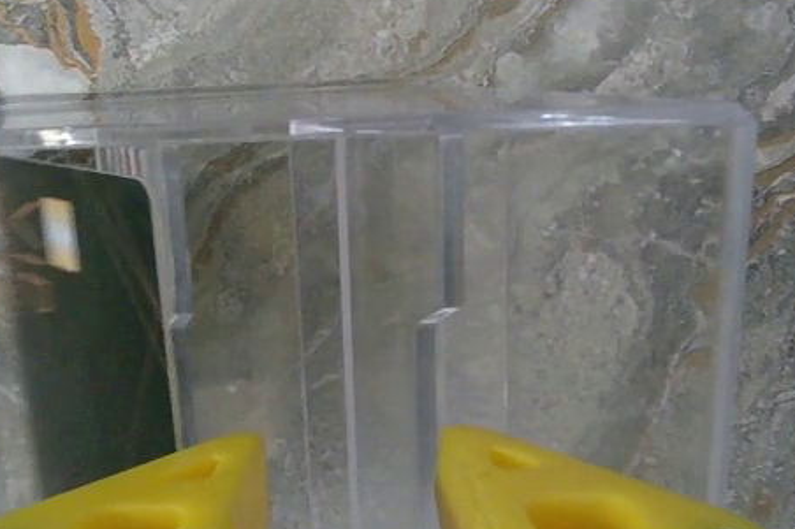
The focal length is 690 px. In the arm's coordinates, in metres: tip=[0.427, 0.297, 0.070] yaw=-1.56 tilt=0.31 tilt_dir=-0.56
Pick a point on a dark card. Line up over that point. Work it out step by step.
Dark card: pixel (74, 224)
Going straight down, the gripper lands at: (309, 328)
Error right in the picture ≈ -0.044 m
Error up in the picture ≈ 0.024 m
Picture right, in the arm's axes = (cos(yaw), sin(yaw)) = (cos(-1.56), sin(-1.56)) = (0.011, -1.000)
Picture up, in the arm's axes = (-sin(yaw), cos(yaw)) = (1.000, 0.011)
Move = error right × picture right + error up × picture up = -0.044 × (0.011, -1.000) + 0.024 × (1.000, 0.011) = (0.024, 0.044) m
Target = tip + move = (0.427, 0.297) + (0.024, 0.044) = (0.451, 0.341) m
Distance to move = √(0.024² + 0.044²) = 0.050 m
Lined up before the move (within 0.02 m)? 0.050 ≥ 0.02, so no
